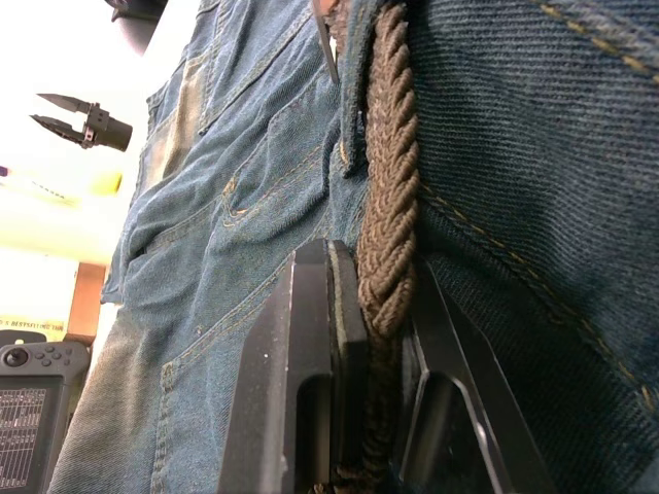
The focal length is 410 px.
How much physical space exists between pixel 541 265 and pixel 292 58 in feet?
0.56

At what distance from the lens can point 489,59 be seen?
0.07 m

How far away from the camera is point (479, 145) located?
3.15 inches

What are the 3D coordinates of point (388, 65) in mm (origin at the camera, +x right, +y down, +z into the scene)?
(12, -35, 79)

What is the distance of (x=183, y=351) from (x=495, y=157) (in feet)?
0.61

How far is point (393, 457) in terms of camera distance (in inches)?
2.57

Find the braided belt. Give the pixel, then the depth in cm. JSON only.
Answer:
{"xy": [389, 174], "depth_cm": 7.5}

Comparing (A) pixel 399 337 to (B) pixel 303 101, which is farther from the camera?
(B) pixel 303 101

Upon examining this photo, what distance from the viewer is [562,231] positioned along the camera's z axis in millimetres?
72

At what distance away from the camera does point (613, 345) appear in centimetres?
7.0

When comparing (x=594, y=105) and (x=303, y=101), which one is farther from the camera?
(x=303, y=101)

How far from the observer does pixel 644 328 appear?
0.212ft

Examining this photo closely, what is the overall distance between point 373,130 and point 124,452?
0.785 ft

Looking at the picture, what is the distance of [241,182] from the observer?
206mm

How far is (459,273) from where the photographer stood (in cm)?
8.8

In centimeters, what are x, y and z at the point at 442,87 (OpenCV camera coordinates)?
(2.3, -3.1, 8.0)

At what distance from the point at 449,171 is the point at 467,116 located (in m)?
0.01

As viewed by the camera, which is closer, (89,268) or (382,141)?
(382,141)
